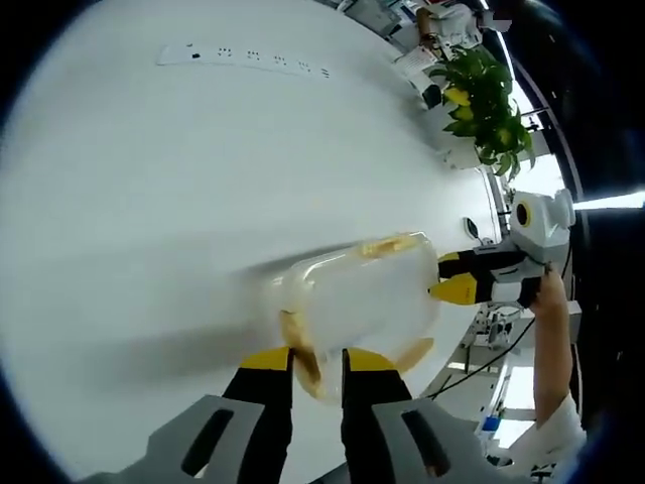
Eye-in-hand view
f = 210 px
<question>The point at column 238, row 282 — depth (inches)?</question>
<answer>It's roughly 6.5 inches from the lens.</answer>
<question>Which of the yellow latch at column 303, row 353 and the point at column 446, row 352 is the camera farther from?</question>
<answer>The point at column 446, row 352.</answer>
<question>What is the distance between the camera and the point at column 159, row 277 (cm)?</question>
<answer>It's 12.8 centimeters away.</answer>
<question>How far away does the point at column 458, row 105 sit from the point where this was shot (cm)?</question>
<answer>Somewhere near 31.2 centimeters.</answer>
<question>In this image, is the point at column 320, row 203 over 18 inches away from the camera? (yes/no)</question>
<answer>no</answer>
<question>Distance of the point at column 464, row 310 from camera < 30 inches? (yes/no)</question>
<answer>yes</answer>
